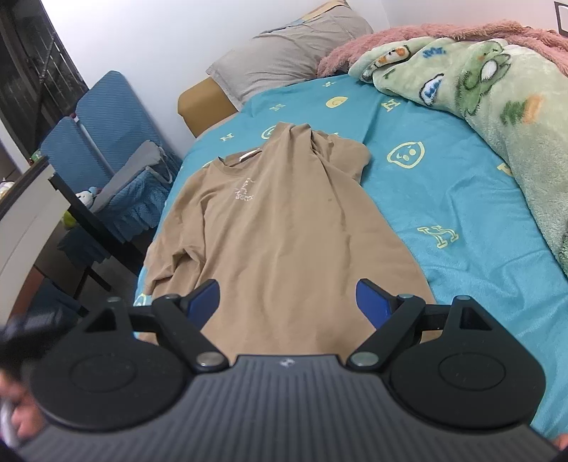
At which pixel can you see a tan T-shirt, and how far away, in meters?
(284, 231), 0.354 meters

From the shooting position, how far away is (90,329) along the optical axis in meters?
0.061

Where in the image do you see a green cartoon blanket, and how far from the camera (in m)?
[497,106], 0.253 m

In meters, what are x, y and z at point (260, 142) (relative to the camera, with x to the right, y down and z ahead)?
(-0.071, -0.199, 0.647)

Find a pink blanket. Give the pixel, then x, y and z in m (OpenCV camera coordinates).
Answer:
(387, 38), at (0.280, -0.515, 0.572)

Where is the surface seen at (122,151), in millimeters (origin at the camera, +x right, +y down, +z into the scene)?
(-875, -369, 1154)

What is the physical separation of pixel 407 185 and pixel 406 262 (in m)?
0.167

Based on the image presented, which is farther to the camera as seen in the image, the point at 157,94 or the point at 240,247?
the point at 157,94

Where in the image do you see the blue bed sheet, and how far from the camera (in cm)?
(461,199), 30.1 cm

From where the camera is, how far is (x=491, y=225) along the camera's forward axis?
0.827 feet

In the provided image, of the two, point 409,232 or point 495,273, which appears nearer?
point 495,273

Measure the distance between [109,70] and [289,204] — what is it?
1.278 meters

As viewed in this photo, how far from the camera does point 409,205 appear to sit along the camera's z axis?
339 mm

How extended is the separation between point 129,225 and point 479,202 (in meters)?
1.212

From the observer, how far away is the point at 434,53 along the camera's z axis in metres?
0.448

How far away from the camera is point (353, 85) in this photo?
2.359 ft

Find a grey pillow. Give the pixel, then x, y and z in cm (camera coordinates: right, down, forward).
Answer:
(291, 53), at (1.0, -63.5, 85.5)

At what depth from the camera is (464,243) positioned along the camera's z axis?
26.1cm

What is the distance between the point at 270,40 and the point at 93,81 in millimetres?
945

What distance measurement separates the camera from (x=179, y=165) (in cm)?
121.9

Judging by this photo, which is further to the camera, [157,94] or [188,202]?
[157,94]

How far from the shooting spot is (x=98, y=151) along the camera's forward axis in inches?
45.64
